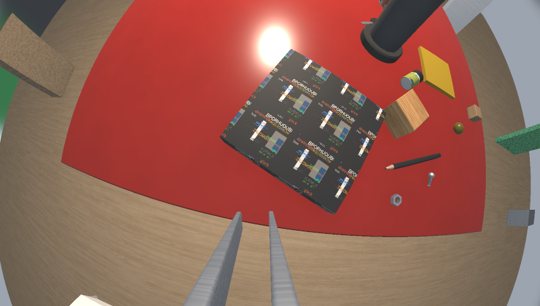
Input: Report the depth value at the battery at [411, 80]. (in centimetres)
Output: 26.9
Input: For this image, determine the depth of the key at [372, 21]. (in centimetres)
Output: 31.8
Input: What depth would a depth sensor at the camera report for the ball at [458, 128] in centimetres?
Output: 26.8
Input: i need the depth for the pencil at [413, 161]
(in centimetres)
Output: 26.1
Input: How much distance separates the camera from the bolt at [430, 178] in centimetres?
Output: 25.8
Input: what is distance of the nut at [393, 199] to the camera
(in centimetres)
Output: 24.9
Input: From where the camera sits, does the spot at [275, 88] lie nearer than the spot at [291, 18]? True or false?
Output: True
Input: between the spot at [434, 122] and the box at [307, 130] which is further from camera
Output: spot at [434, 122]
